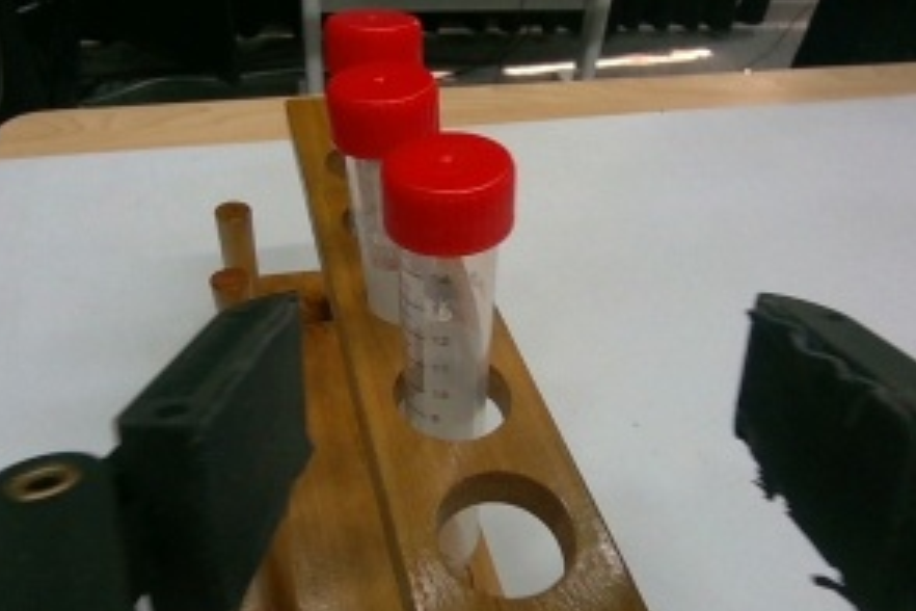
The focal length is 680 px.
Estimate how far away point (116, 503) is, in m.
0.06
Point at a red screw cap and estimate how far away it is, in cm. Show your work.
Position in the image: (372, 35)
Opposite edges: (324, 43), (420, 33)
Apparent size = √((420 - 324)² + (43 - 33)²) = 97 px
Actual size ≈ 2.1 cm
Distance = focal length × actual size / apparent size = 680 × 2.1 / 97 = 14.7 cm
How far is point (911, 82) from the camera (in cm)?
58.8
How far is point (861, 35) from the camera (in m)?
1.37
